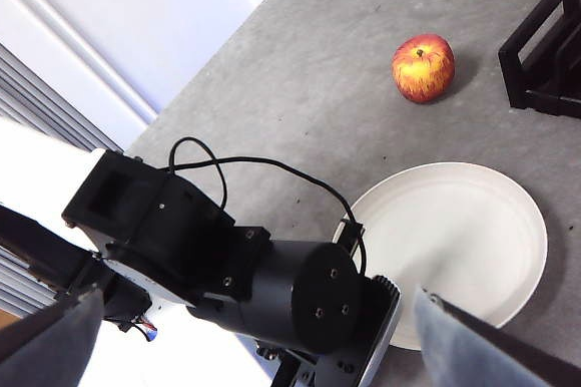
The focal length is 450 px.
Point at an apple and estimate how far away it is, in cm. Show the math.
Location: (423, 67)
Edge pixels: (412, 37), (436, 99)
Apparent size = √((436 − 412)² + (99 − 37)²) = 66 px
Actual size ≈ 7.8 cm
Distance = focal length × actual size ÷ apparent size = 450 × 7.8 ÷ 66 = 53.2 cm
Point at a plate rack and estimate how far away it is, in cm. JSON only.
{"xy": [546, 50], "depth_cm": 46.0}
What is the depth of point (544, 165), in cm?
43.6
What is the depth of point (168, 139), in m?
0.867
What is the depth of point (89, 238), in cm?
24.8
